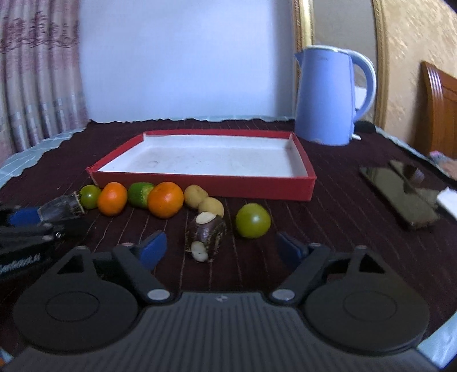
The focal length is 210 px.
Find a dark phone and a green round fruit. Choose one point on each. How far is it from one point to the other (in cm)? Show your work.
Dark phone: pixel (400, 196), depth ≈ 22.3 cm
Green round fruit: pixel (252, 219), depth ≈ 19.0 cm
Difference across the image ≈ 22.8 cm
Depth difference = 22.3 - 19.0 = 3.3 cm
Straight-line distance = √(difference across the image² + depth difference²) = √(22.8² + 3.3²) = 23.0 cm
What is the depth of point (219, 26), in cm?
76.1
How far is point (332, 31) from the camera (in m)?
0.59
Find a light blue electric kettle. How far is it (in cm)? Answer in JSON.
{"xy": [329, 94], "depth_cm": 40.3}
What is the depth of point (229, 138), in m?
0.41
